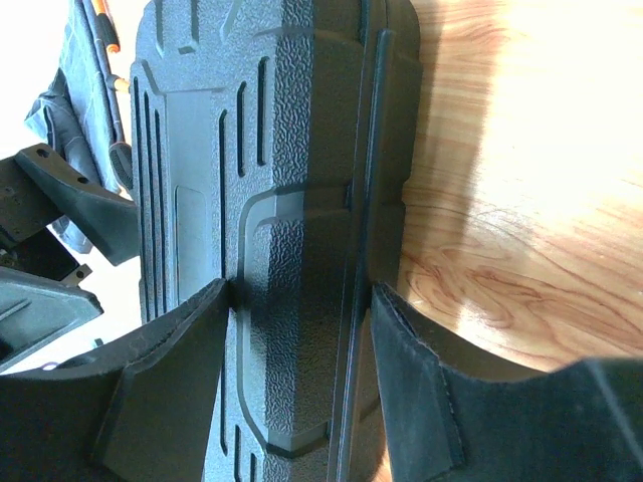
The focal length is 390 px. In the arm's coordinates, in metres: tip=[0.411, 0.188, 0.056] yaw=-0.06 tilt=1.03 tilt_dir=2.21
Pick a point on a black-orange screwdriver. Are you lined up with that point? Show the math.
Black-orange screwdriver: pixel (103, 24)
Spot straight below the gripper: (301, 289)
Error right in the picture ≈ -0.362 m
Error up in the picture ≈ 0.201 m
Picture right, in the arm's axes = (cos(yaw), sin(yaw)) = (cos(-0.06), sin(-0.06)) = (0.998, -0.060)
Picture up, in the arm's axes = (-sin(yaw), cos(yaw)) = (0.060, 0.998)
Move = error right * picture right + error up * picture up = -0.362 * (0.998, -0.060) + 0.201 * (0.060, 0.998) = (-0.349, 0.222) m
Target = tip + move = (0.411, 0.188) + (-0.349, 0.222) = (0.062, 0.410) m
Length of the move = sqrt((-0.349)^2 + 0.222^2) = 0.414 m
Lined up (within 0.02 m)? 0.414 >= 0.02, so no
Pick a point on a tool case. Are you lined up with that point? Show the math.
Tool case: pixel (275, 107)
Spot straight below the gripper: (301, 289)
Error right in the picture ≈ 0.011 m (measured in the arm's xy plane; from this camera angle, the point appears left of the landing spot)
Error up in the picture ≈ 0.063 m
Picture right, in the arm's axes = (cos(yaw), sin(yaw)) = (cos(-0.06), sin(-0.06)) = (0.998, -0.060)
Picture up, in the arm's axes = (-sin(yaw), cos(yaw)) = (0.060, 0.998)
Move = error right * picture right + error up * picture up = 0.011 * (0.998, -0.060) + 0.063 * (0.060, 0.998) = (0.015, 0.062) m
Target = tip + move = (0.411, 0.188) + (0.015, 0.062) = (0.426, 0.250) m
Length of the move = sqrt(0.015^2 + 0.062^2) = 0.064 m
Lined up (within 0.02 m)? 0.064 >= 0.02, so no
